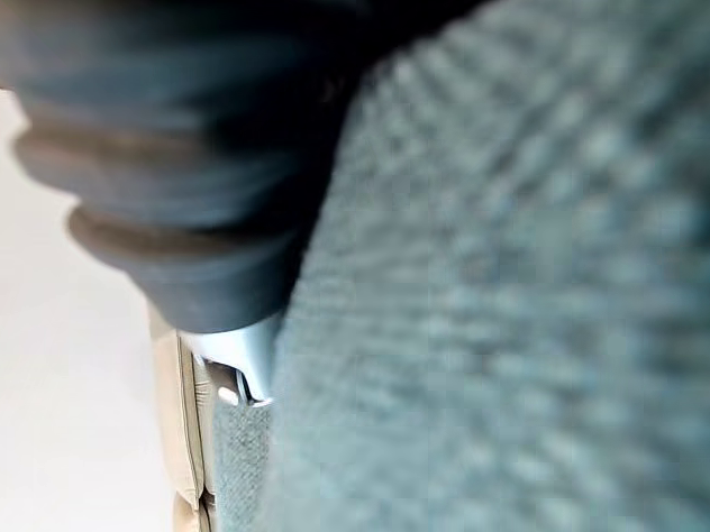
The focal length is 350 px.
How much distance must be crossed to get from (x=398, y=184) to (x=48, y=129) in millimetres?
66

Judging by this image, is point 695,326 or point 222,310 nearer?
point 695,326

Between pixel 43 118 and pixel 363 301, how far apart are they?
8.2cm

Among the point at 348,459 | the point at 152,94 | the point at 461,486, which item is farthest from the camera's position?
the point at 348,459

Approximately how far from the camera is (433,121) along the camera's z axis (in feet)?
0.216

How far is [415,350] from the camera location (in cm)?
9.1

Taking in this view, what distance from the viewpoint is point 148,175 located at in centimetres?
6.2

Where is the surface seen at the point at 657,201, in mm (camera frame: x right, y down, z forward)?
(51, -11, 63)

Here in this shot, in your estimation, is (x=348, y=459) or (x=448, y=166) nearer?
(x=448, y=166)

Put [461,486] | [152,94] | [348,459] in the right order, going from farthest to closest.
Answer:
[348,459] > [461,486] > [152,94]

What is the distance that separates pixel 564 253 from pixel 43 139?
10.3cm

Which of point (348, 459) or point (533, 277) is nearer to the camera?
point (533, 277)

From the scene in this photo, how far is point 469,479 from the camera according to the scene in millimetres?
76

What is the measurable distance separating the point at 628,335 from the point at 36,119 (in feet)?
0.368

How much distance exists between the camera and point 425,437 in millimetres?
85

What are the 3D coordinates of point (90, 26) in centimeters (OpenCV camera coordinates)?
(-2.7, -2.4, 3.5)

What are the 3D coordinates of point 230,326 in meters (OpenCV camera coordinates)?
(-0.031, 0.015, 0.086)

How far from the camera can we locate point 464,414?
0.261 ft

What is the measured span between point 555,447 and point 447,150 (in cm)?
5.8

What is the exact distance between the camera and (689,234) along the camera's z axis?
0.198 ft

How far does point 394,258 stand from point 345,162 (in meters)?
0.032

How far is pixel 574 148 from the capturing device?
0.072 meters

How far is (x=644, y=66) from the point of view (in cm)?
6.6
